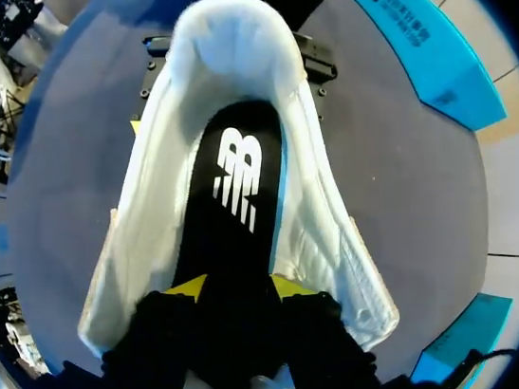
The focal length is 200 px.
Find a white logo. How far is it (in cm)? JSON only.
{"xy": [240, 155], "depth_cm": 11.3}
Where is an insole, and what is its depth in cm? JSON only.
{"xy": [233, 187], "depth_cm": 11.3}
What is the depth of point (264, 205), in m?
0.111
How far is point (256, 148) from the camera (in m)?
0.111
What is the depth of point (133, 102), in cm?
15.9
